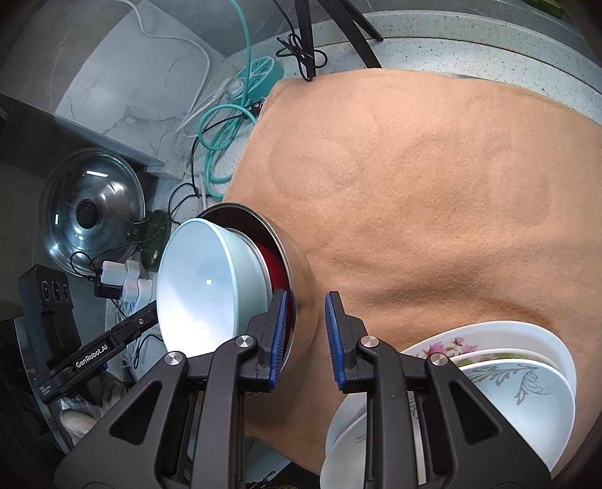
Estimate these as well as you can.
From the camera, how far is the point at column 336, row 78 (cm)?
22.5 centimeters
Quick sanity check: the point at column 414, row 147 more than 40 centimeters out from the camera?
no
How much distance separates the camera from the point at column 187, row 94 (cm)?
37.2 centimeters
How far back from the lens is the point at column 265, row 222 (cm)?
13.8 centimeters
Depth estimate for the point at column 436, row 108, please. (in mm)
160 millimeters
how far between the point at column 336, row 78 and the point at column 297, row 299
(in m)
0.249 meters
